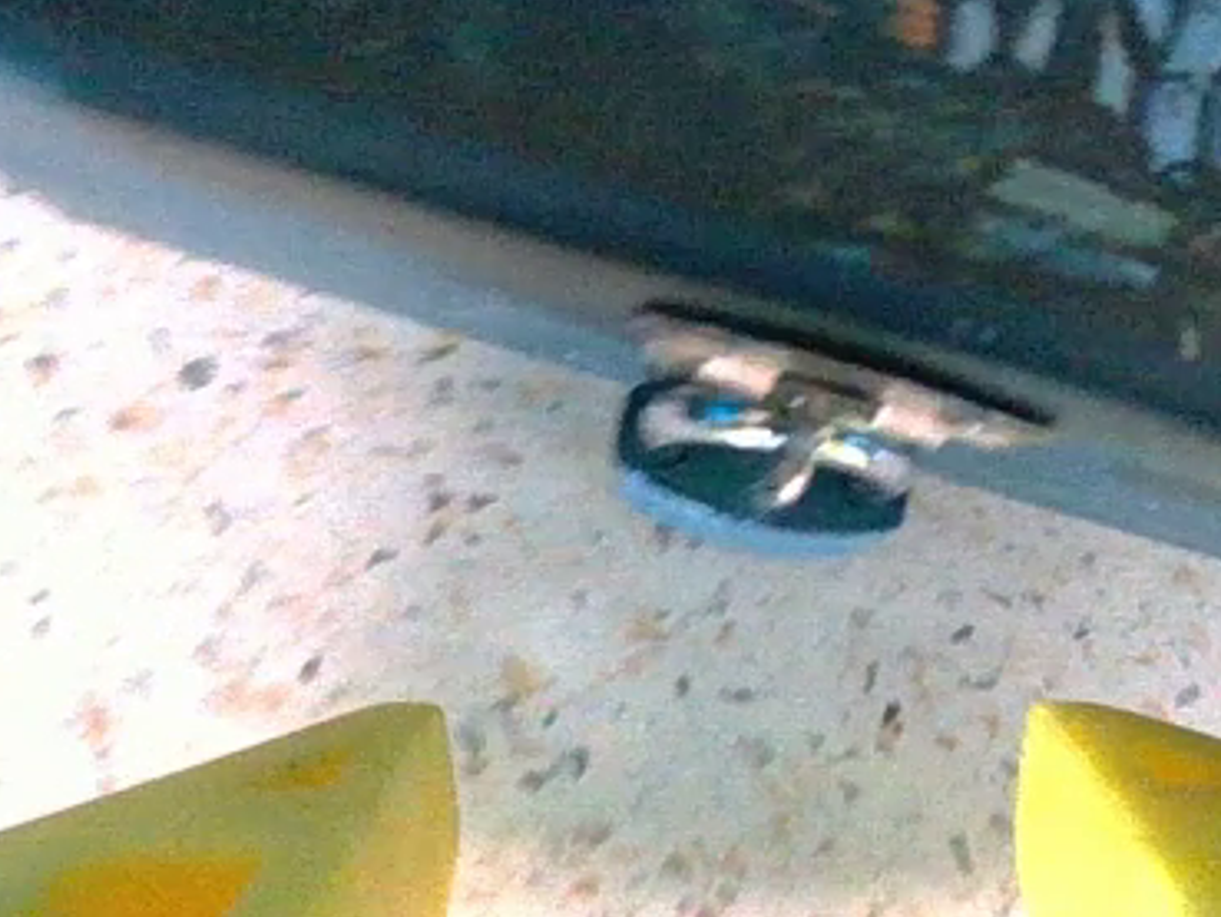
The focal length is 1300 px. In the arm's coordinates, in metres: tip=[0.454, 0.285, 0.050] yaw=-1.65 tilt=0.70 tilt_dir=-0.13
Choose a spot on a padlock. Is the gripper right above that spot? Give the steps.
Padlock: pixel (772, 451)
Where the gripper would land: (718, 728)
Gap right in the picture ≈ 0.002 m
Gap up in the picture ≈ 0.022 m
Picture right, in the arm's axes = (cos(yaw), sin(yaw)) = (cos(-1.65), sin(-1.65)) = (-0.079, -0.997)
Picture up, in the arm's axes = (-sin(yaw), cos(yaw)) = (0.997, -0.079)
Move = gap right · picture right + gap up · picture up = 0.002 · (-0.079, -0.997) + 0.022 · (0.997, -0.079) = (0.022, -0.004) m
Goal = tip + move = (0.454, 0.285) + (0.022, -0.004) = (0.476, 0.281) m
Distance to move = √(0.022² + (-0.004)²) = 0.022 m
Lined up (within 0.02 m)? 0.022 ≥ 0.02, so no
